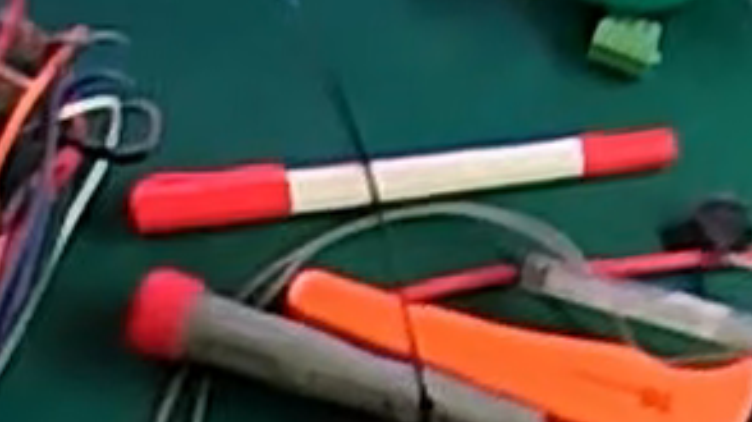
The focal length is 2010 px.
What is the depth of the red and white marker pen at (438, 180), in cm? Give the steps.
Edges: (127, 207), (680, 152)
Real size across the line of sight ≈ 14.0 cm
Size in the image = √((680 − 127)² + (207 − 152)²) = 556 px
Distance = focal length × real size ÷ size in the image = 2010 × 14.0 ÷ 556 = 50.6 cm
